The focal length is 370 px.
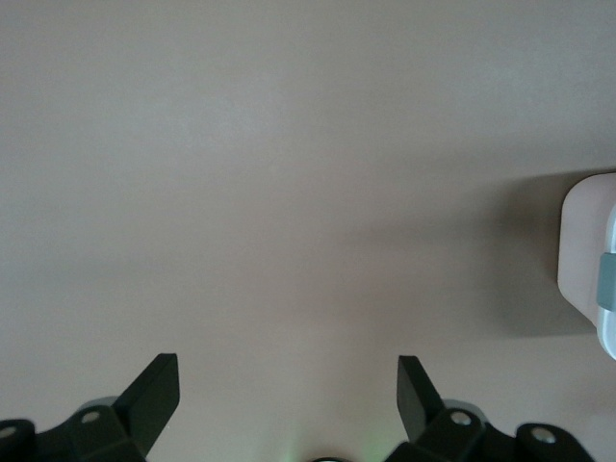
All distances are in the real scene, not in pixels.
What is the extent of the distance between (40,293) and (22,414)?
25.9 cm

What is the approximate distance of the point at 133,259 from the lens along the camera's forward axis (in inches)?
23.46

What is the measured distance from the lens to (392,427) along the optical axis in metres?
0.654

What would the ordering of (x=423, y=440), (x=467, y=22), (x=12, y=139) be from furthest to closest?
1. (x=12, y=139)
2. (x=467, y=22)
3. (x=423, y=440)

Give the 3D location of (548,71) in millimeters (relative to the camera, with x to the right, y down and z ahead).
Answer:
(316, -218, 493)

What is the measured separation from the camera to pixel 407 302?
59.0 centimetres

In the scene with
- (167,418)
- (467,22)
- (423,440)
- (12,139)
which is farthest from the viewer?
(12,139)

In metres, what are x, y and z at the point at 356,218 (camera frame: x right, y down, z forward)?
(0.068, -0.024, 0.560)

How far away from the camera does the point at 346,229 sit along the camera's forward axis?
0.565 meters

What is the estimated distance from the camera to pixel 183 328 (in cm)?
62.4

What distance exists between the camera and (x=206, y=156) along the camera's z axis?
0.547 m

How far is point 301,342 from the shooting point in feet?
2.030

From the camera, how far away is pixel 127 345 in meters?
0.638

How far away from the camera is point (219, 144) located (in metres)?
0.542

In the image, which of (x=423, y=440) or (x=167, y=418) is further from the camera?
(x=167, y=418)

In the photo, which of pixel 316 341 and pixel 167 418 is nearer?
pixel 167 418

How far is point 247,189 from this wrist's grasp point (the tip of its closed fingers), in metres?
0.422

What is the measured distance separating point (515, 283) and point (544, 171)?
172mm

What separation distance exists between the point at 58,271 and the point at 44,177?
0.508 ft

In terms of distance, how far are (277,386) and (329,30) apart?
56.2cm

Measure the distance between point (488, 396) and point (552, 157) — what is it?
0.399 meters

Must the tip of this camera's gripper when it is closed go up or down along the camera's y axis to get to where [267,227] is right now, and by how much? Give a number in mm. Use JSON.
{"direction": "up", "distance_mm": 74}

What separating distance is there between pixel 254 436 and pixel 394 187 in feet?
1.666

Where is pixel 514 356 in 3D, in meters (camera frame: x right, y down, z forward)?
(0.332, 0.198, 0.604)

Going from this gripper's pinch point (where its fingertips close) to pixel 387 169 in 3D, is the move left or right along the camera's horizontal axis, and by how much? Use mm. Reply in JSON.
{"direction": "right", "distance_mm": 120}

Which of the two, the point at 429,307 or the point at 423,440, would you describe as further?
the point at 429,307

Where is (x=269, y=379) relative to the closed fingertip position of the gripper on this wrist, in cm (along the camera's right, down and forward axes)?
(-6.2, 18.7, 47.7)
